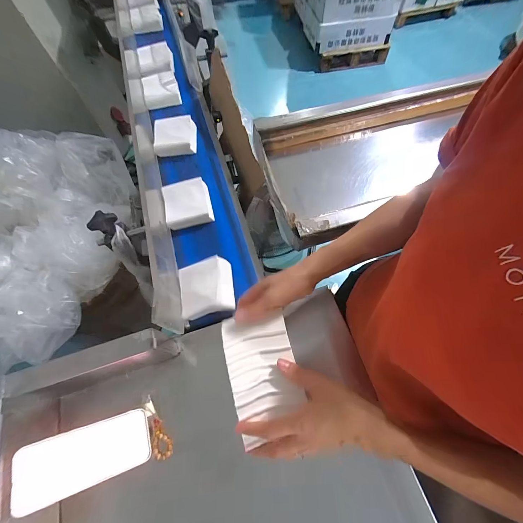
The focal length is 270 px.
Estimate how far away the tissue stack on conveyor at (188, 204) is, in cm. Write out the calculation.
Opposite edges: (164, 210), (210, 199)
Physical size across the line of sight: about 10.1 cm
Apparent size = sqrt((210 - 164)^2 + (210 - 199)^2) = 47 px
Depth = focal length * physical size / apparent size = 270 * 10.1 / 47 = 58.0 cm
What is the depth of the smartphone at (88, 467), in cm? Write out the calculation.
Opposite edges: (10, 488), (149, 429)
Physical size across the line of sight: about 20.8 cm
Apparent size = sqrt((149 - 10)^2 + (488 - 429)^2) = 151 px
Depth = focal length * physical size / apparent size = 270 * 20.8 / 151 = 37.2 cm
